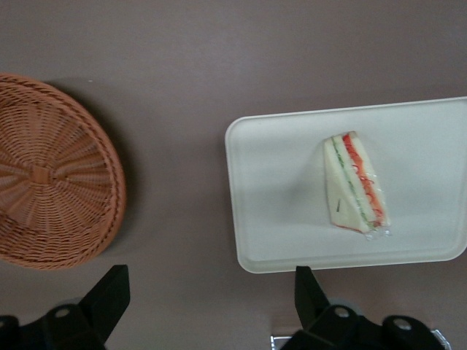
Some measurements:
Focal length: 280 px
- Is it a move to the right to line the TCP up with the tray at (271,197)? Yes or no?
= yes
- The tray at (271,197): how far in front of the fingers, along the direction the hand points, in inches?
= 11.3
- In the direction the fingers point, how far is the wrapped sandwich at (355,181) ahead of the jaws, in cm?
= 21.3
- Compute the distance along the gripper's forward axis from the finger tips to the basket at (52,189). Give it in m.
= 0.290
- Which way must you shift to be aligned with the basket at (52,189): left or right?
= left
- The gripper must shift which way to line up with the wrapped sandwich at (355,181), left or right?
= right
